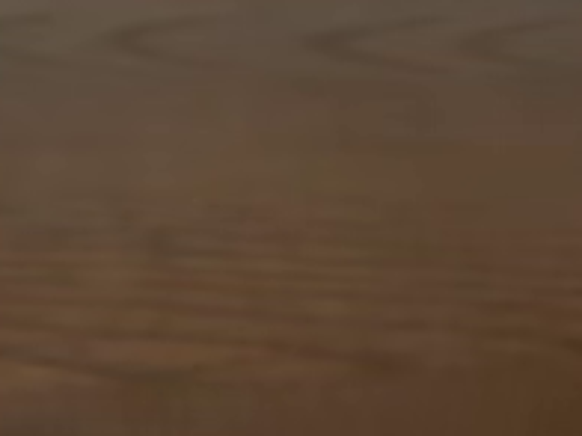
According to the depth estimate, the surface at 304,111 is 0.48 meters from the camera.
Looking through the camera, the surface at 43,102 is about 0.46 meters away.
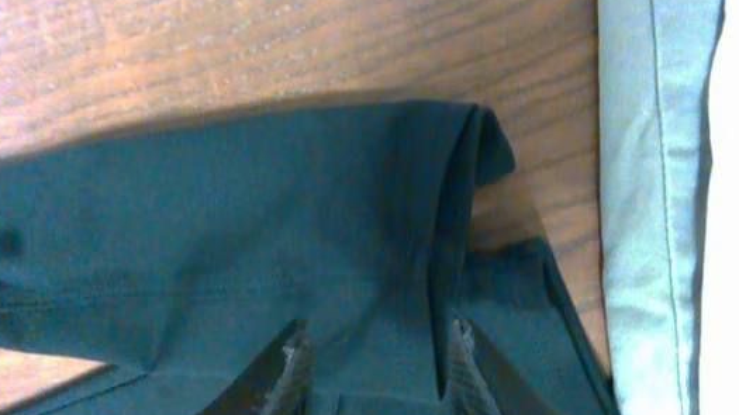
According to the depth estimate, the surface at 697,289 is 0.13 meters from the camera.
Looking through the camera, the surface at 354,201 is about 0.15 meters away.
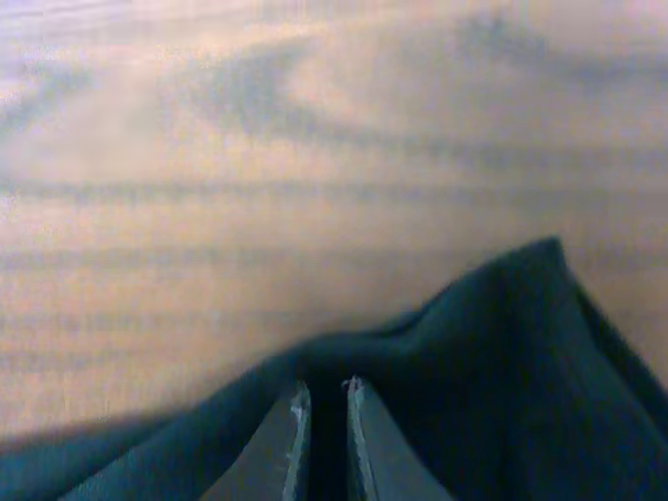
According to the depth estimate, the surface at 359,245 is 0.11 meters from the camera.
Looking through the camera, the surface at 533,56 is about 0.13 meters away.
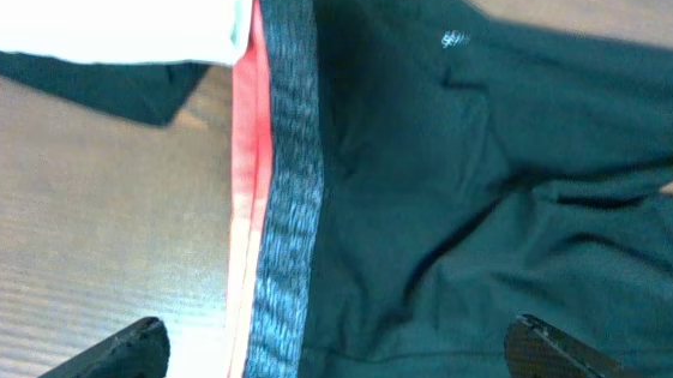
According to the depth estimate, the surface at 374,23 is 0.29 meters from the camera.
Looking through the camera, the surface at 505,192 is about 0.31 meters away.
